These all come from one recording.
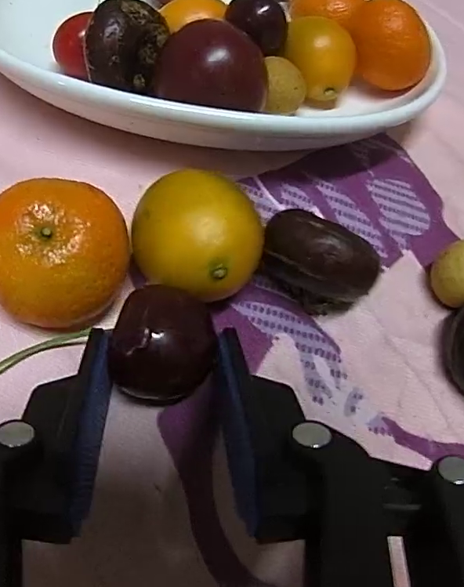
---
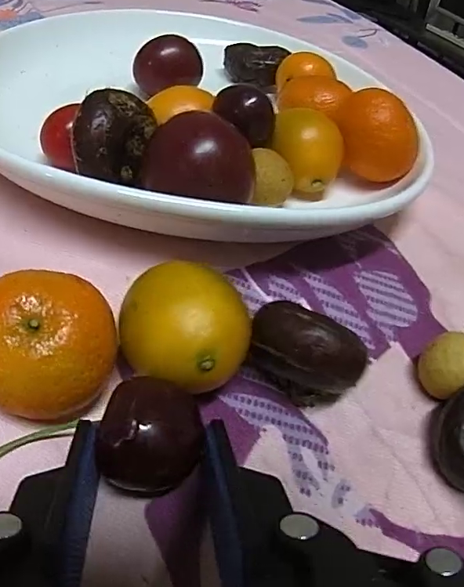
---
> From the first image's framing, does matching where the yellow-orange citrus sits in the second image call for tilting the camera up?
yes
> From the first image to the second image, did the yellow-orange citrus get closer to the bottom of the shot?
yes
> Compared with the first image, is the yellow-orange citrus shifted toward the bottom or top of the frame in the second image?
bottom
